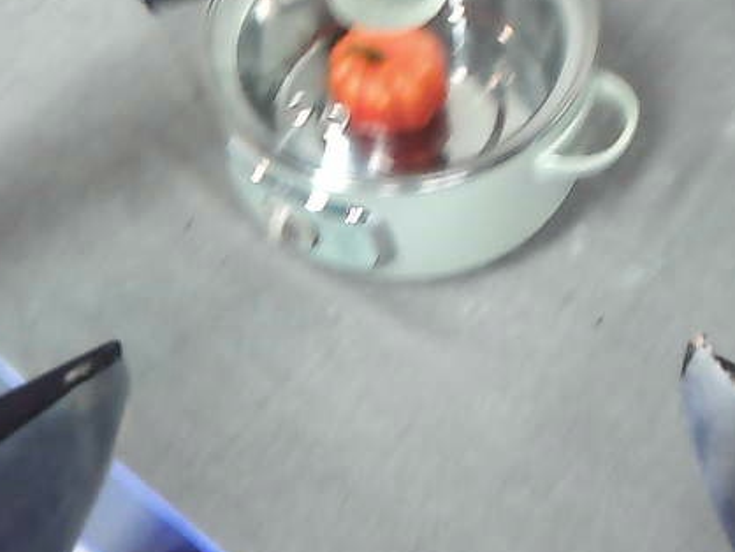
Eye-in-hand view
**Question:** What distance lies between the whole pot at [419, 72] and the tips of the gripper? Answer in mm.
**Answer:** 385 millimetres

